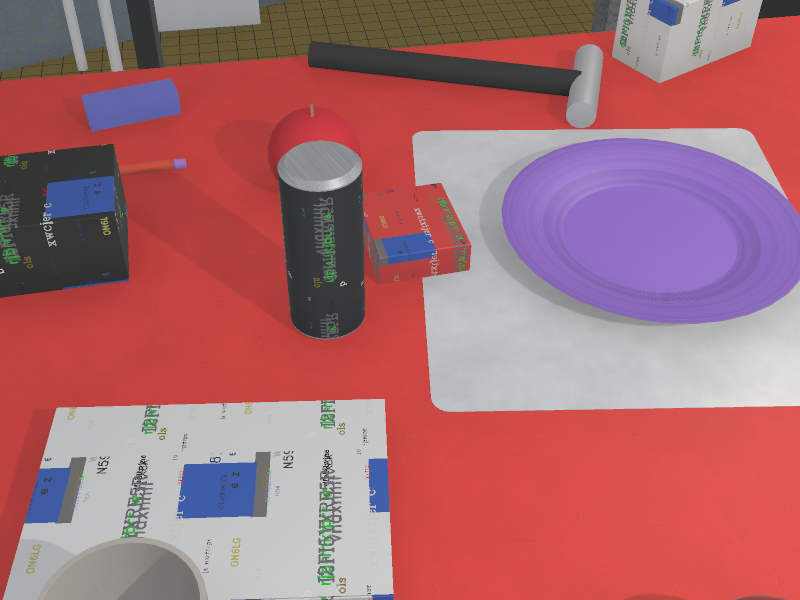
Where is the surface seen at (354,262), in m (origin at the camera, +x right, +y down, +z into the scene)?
(-0.030, -0.025, 0.658)

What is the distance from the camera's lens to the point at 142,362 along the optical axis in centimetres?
67.9

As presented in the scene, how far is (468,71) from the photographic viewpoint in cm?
93.9

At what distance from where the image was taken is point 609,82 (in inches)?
37.99

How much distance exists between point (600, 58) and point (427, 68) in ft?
0.55

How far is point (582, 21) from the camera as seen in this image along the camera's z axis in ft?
10.13

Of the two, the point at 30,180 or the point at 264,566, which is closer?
the point at 264,566

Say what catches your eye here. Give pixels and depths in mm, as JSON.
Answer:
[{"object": "hammer", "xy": [476, 73], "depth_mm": 938}, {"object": "can", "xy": [323, 238], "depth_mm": 632}]

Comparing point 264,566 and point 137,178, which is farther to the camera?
point 137,178

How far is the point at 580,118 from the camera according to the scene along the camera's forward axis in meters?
0.90

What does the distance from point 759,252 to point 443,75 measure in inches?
13.61

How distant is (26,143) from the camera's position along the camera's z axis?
2.877ft

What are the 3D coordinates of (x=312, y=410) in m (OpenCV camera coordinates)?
(-0.055, 0.069, 0.624)

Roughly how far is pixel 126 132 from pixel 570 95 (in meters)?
0.40

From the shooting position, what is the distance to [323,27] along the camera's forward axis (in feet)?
9.99

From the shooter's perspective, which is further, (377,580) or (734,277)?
(734,277)

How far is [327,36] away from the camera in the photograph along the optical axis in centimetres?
300.1

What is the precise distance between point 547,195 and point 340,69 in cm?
27.6
